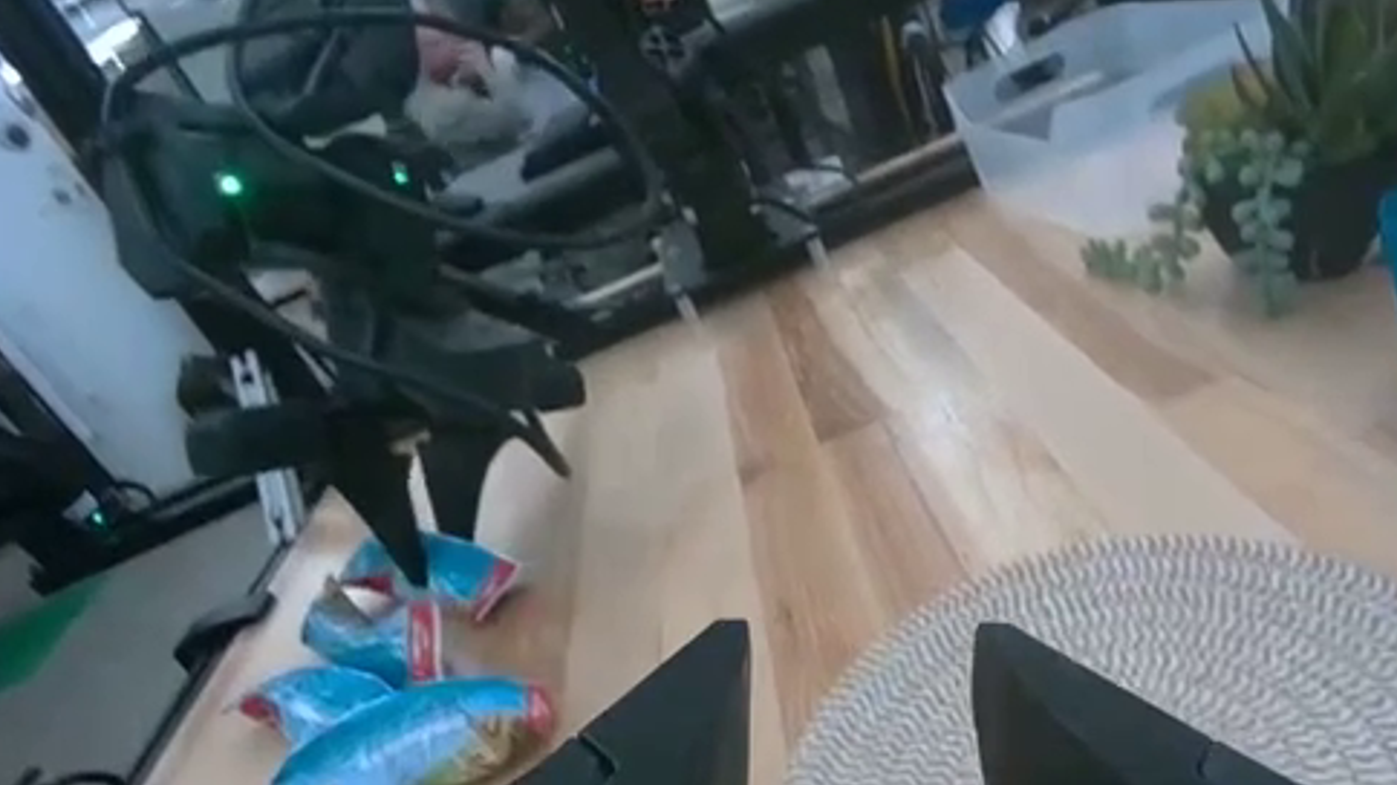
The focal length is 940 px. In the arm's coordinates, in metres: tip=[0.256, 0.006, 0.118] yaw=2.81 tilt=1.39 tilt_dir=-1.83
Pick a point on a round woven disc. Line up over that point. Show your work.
Round woven disc: at (1268, 639)
Where the gripper would land: below the picture
Error right in the picture: about 0.085 m
Error up in the picture: about 0.114 m
Picture right, in the arm's axes = (cos(yaw), sin(yaw)) = (cos(2.81), sin(2.81)) = (-0.946, 0.326)
Picture up, in the arm's axes = (-sin(yaw), cos(yaw)) = (-0.326, -0.946)
Move = error right * picture right + error up * picture up = 0.085 * (-0.946, 0.326) + 0.114 * (-0.326, -0.946) = (-0.118, -0.080) m
New position = tip + move = (0.256, 0.006) + (-0.118, -0.080) = (0.138, -0.074) m
Length of the move = sqrt((-0.118)^2 + (-0.080)^2) = 0.143 m
Lined up before the move (within 0.02 m)? 0.143 >= 0.02, so no
